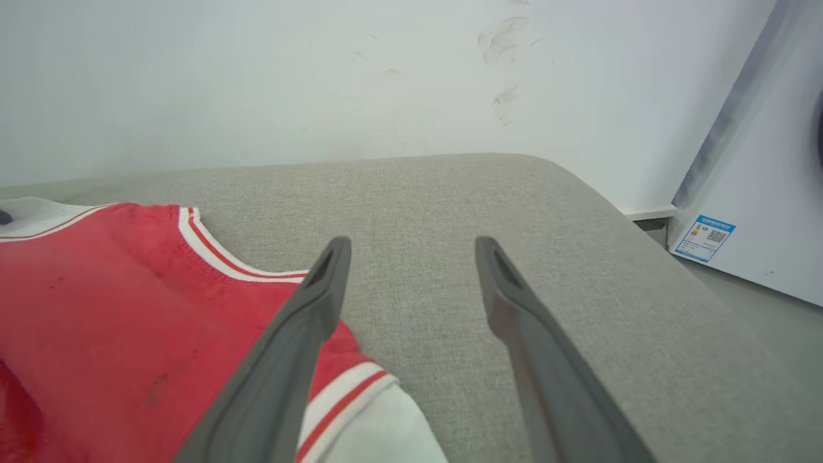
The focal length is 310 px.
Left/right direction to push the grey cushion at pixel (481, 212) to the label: right.
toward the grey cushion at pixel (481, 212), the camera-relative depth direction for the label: closer
